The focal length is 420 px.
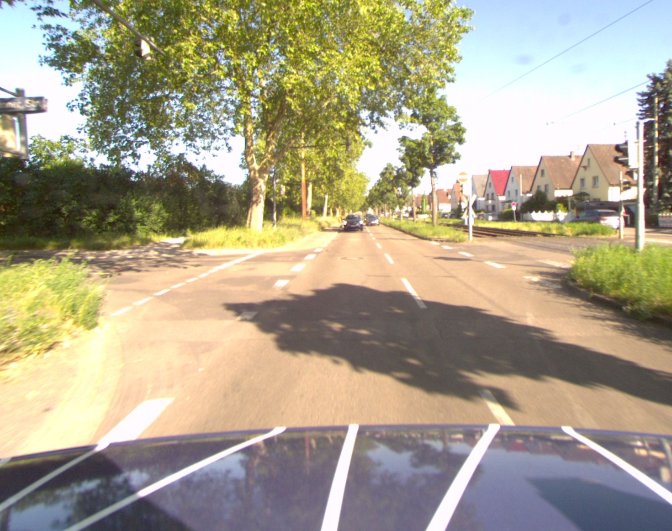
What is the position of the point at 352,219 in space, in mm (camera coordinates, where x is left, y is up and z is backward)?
(-1604, 4379, -38916)

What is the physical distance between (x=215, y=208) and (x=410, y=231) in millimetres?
14713

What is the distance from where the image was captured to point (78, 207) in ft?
57.0

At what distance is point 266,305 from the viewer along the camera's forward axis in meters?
7.70

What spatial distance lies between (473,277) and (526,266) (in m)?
2.72

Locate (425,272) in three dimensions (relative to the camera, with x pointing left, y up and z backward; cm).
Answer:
(-251, -16, -1159)

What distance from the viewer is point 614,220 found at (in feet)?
80.8

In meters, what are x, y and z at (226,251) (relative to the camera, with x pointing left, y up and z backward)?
(4.45, 0.62, -17.28)

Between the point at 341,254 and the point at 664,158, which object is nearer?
the point at 341,254

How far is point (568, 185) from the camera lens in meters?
61.2

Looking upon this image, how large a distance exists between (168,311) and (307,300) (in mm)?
2451

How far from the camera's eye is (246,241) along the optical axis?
17769 mm

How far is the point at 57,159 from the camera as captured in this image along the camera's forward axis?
19406mm

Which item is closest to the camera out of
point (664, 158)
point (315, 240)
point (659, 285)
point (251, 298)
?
point (659, 285)

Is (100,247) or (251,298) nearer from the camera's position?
(251,298)

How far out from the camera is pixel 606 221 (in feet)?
81.8

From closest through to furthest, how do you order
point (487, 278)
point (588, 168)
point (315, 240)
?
point (487, 278) → point (315, 240) → point (588, 168)

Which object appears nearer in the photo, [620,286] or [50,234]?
[620,286]

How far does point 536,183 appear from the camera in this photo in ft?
225

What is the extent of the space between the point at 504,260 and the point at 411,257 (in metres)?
3.28

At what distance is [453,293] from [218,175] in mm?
27411

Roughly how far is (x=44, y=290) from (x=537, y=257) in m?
14.1

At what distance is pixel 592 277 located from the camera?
7.10 meters
